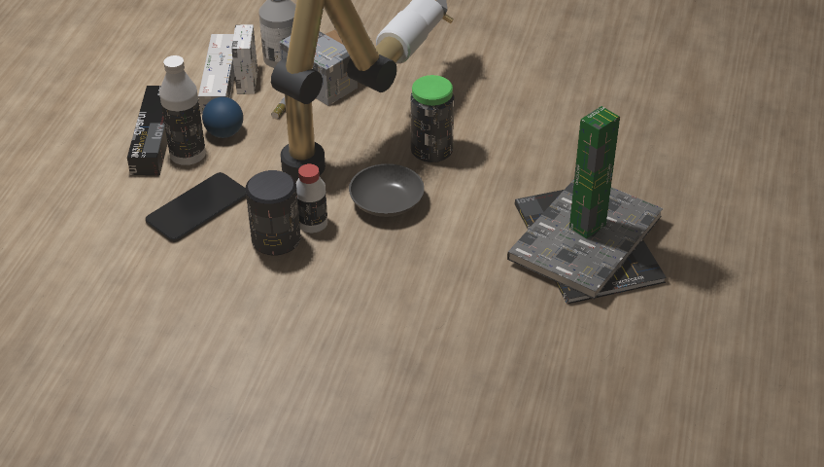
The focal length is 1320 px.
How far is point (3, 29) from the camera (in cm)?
240.3
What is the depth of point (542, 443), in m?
1.709
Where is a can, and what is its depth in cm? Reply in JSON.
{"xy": [273, 212], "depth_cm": 190.4}
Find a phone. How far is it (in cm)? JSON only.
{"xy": [196, 206], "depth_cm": 203.5}
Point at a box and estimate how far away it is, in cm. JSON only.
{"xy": [149, 136], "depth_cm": 211.4}
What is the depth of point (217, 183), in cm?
207.5
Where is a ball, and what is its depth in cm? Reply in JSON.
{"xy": [223, 117], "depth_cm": 212.4}
